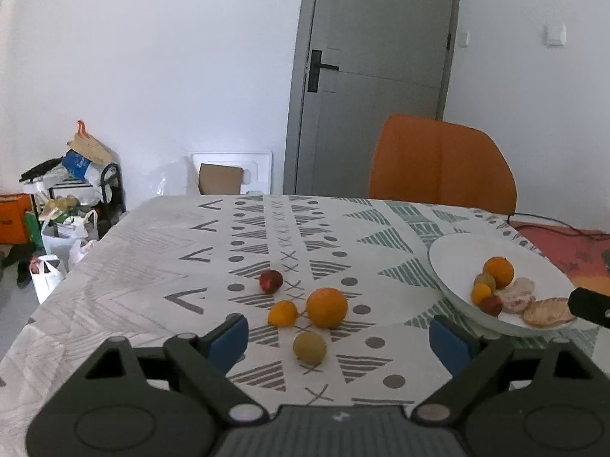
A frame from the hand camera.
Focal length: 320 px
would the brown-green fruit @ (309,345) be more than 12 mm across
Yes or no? Yes.
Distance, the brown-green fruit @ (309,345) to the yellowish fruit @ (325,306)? 46 mm.
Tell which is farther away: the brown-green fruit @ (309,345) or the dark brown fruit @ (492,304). The dark brown fruit.
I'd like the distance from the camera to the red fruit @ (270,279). 321 mm.
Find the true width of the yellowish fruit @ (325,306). 37 mm.
